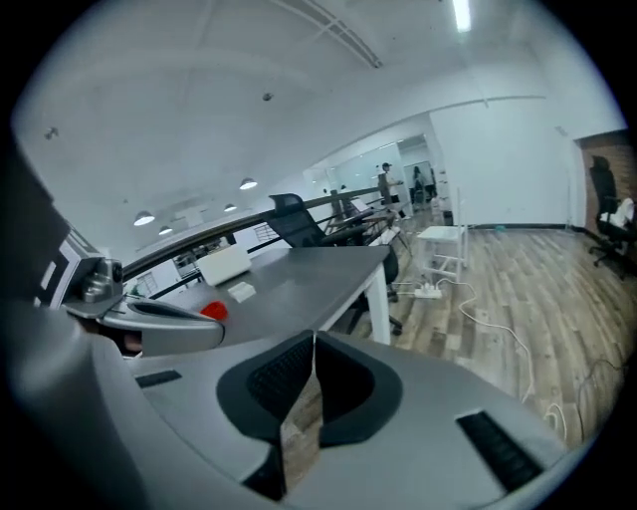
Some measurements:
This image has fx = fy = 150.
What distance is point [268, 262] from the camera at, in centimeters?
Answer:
69.5 centimeters
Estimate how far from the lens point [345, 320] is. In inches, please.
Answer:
46.5 inches
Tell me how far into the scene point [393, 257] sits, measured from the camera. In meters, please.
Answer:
0.902 meters
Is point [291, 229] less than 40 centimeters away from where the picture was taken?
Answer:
no
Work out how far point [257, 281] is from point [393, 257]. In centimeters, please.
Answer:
80.9 centimeters
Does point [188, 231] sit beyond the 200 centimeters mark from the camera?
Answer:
yes
